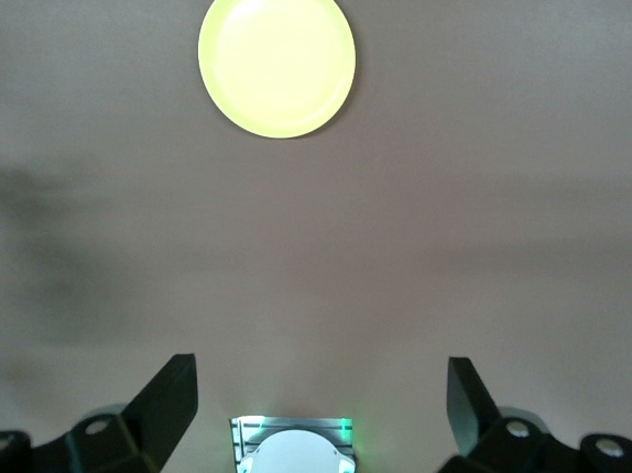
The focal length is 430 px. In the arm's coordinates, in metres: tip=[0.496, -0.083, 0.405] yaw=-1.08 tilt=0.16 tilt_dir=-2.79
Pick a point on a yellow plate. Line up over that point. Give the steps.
Yellow plate: pixel (275, 41)
Where the gripper would land: (350, 172)
Offset right in the picture ≈ -0.087 m
Offset up in the picture ≈ 0.161 m
Picture right, in the arm's axes = (cos(yaw), sin(yaw)) = (cos(-1.08), sin(-1.08)) = (0.471, -0.882)
Picture up, in the arm's axes = (-sin(yaw), cos(yaw)) = (0.882, 0.471)
Move = offset right × picture right + offset up × picture up = -0.087 × (0.471, -0.882) + 0.161 × (0.882, 0.471) = (0.101, 0.153) m
Target = tip + move = (0.496, -0.083) + (0.101, 0.153) = (0.597, 0.070) m
Distance to move = √(0.101² + 0.153²) = 0.183 m
Lined up to begin with (within 0.02 m)? 0.183 ≥ 0.02, so no
